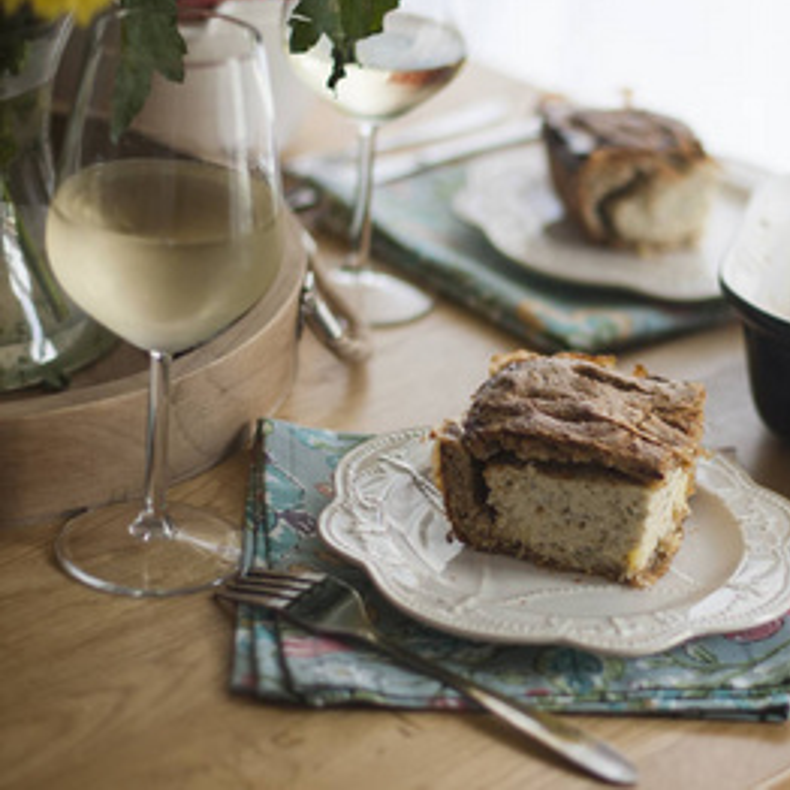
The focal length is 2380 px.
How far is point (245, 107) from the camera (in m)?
0.816
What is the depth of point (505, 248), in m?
1.154
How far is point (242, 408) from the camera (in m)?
0.961
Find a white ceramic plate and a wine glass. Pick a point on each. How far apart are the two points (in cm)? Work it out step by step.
White ceramic plate: at (562, 604), depth ~ 85.4 cm
Wine glass: at (164, 260), depth ~ 80.5 cm
Offset across the image ~ 18.0 cm
Depth offset = 85.4 - 80.5 = 4.9 cm
Total distance = sqrt(offset across the image**2 + depth offset**2) = sqrt(18.0**2 + 4.9**2) = 18.7 cm
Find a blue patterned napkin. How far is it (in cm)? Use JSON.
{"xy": [505, 667], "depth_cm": 83.3}
